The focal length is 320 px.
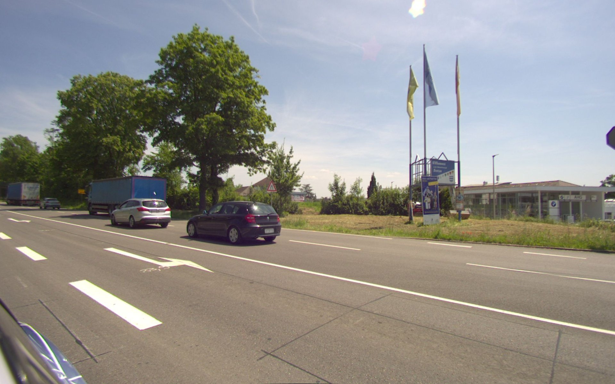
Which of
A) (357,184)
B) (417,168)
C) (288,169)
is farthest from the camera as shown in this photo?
(357,184)

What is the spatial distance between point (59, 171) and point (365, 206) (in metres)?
60.7

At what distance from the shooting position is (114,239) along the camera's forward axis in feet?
36.5

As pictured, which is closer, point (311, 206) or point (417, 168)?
point (417, 168)

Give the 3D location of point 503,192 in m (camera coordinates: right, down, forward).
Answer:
(40.58, 0.39, 64.55)

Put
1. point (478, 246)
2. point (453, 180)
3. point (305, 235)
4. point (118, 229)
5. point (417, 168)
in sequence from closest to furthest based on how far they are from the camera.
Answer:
1. point (478, 246)
2. point (305, 235)
3. point (118, 229)
4. point (453, 180)
5. point (417, 168)

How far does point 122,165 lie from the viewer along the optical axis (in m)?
42.3

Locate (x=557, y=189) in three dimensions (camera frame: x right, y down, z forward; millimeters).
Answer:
(41086, -137, 51460)

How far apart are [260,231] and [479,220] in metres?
19.6

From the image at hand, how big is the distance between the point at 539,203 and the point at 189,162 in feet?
229

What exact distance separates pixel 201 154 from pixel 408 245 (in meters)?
22.0

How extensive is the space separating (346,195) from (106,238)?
29163 millimetres

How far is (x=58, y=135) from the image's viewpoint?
6854 cm

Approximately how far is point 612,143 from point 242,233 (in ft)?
47.6

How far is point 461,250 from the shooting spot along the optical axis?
10060 mm

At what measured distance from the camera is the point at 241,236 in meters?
10.1

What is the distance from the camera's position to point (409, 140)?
77.5 ft

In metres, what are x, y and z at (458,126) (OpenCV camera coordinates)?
(10.72, -4.33, 21.98)

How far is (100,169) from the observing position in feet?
141

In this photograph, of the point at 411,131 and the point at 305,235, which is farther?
the point at 411,131

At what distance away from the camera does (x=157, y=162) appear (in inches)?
1631

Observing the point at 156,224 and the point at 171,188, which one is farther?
the point at 171,188

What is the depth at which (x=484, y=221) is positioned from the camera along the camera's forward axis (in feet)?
75.4
